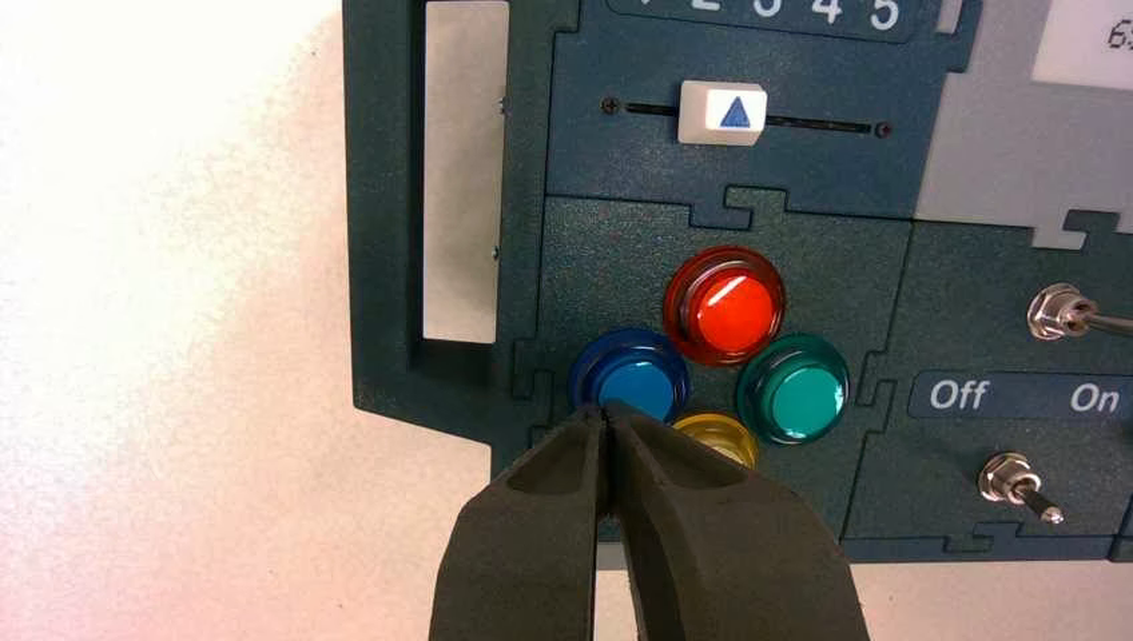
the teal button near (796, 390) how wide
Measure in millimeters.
31
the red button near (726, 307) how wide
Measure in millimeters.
32
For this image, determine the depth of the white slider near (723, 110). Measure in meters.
0.128
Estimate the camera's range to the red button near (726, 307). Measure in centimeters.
14.8
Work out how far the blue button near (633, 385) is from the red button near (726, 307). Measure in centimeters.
3.1
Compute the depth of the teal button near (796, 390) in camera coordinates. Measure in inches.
6.1
